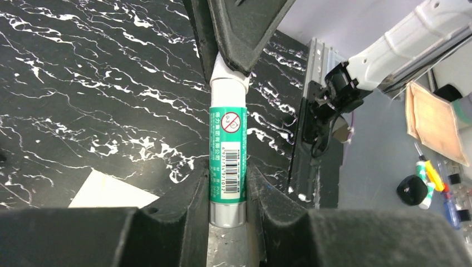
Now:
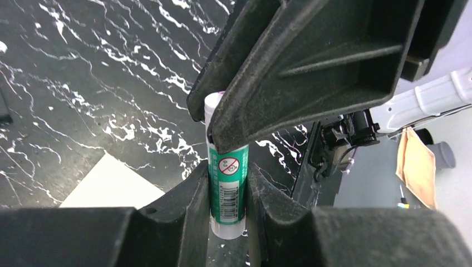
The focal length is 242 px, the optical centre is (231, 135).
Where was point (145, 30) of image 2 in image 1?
[113, 56]
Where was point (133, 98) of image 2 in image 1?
[112, 116]
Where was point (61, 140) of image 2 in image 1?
[51, 166]
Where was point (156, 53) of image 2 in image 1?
[127, 72]
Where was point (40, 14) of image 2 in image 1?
[17, 65]
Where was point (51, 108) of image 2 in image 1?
[38, 141]
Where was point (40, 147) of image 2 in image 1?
[33, 176]
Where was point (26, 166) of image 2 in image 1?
[23, 194]
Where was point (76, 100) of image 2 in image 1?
[59, 129]
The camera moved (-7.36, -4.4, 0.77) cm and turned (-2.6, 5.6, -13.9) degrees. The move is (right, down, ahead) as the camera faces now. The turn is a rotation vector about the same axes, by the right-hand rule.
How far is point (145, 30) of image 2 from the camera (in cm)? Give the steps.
Same point in image 1: (113, 56)
Lens distortion: small
With the camera's turn undone = (113, 56) rotated by (2.6, -5.6, 13.9) degrees = (106, 8)
Parallax in x = 106 - 145 = -39 px
Pixels from centre = 106 - 231 = -125 px
Depth = (focal length * move right - pixels from centre * move ahead) / parallax = (242 * (-7.36) - (-125) * 0.77) / (-39) = (-1781.12 - (-96.25)) / (-39) = -1684.87 / (-39) = 43.2 cm
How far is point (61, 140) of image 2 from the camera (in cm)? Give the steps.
Same point in image 1: (51, 166)
Lens distortion: small
With the camera's turn undone = (51, 166) rotated by (2.6, -5.6, 13.9) degrees = (10, 106)
Parallax in x = 10 - 61 = -51 px
Pixels from centre = 10 - 231 = -221 px
Depth = (focal length * move right - pixels from centre * move ahead) / parallax = (242 * (-7.36) - (-221) * 0.77) / (-51) = (-1781.12 - (-170.17)) / (-51) = -1610.95 / (-51) = 31.6 cm
